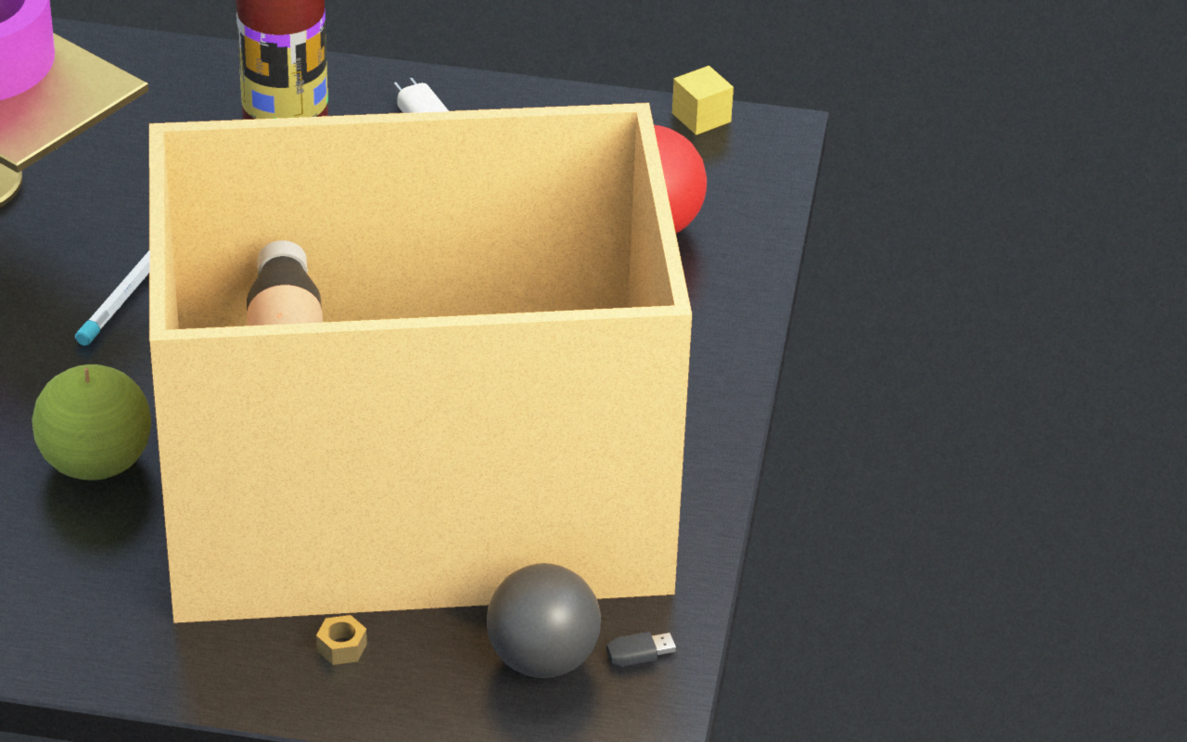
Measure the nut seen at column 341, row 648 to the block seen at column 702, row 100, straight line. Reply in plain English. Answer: Between the nut seen at column 341, row 648 and the block seen at column 702, row 100, the distance is 1.9 feet.
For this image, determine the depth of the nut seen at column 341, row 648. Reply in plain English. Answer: The depth of the nut seen at column 341, row 648 is 6.1 feet.
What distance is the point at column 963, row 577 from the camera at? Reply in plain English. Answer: The distance between the camera and the point at column 963, row 577 comes out to 10.1 feet.
